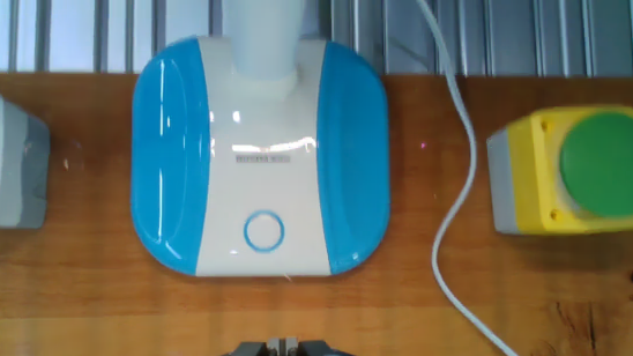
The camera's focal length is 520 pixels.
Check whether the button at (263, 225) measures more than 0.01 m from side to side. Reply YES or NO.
YES.
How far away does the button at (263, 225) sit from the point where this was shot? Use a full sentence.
In this image, the depth of the button at (263, 225) is roughly 331 mm.
